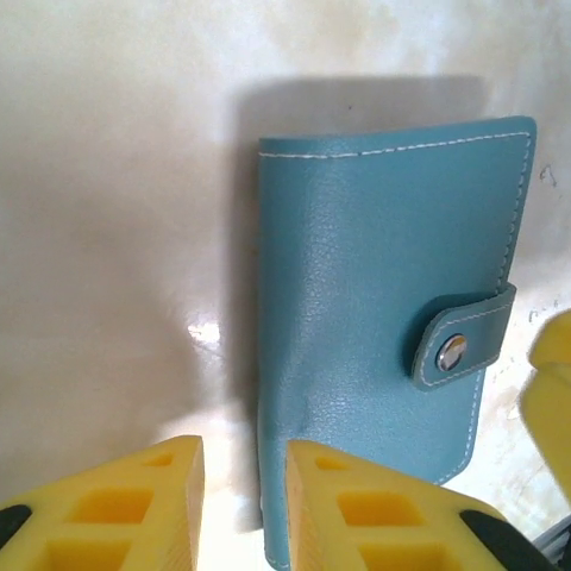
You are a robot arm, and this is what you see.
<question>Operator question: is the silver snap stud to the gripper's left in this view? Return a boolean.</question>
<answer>false</answer>
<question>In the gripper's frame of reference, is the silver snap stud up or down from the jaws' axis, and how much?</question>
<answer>up: 0.9 cm</answer>
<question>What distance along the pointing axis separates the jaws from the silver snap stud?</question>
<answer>2.5 cm</answer>
